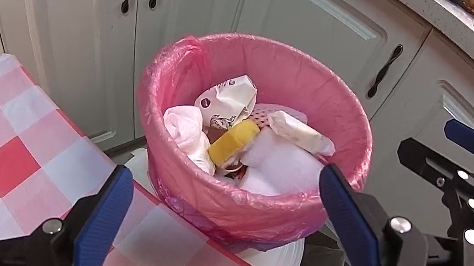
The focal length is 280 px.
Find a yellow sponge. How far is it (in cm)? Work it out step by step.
Position in the image: (223, 149)
Edge pixels: (212, 160), (253, 121)
Apparent span = √((253 - 212)² + (160 - 121)²) = 57 px
True span ≈ 6.6 cm
Depth = focal length × true span / apparent span = 280 × 6.6 / 57 = 32.4 cm
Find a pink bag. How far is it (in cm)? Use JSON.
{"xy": [241, 219], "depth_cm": 21.2}
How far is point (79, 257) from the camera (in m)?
0.07
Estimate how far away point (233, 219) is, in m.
0.22
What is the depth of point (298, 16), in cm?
62.0
